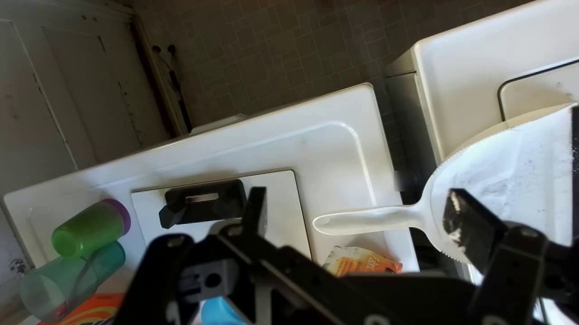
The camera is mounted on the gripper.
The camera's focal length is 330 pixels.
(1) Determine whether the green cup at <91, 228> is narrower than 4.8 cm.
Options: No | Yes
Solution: No
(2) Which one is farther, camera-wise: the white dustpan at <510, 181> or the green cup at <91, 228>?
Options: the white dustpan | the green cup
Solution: the green cup
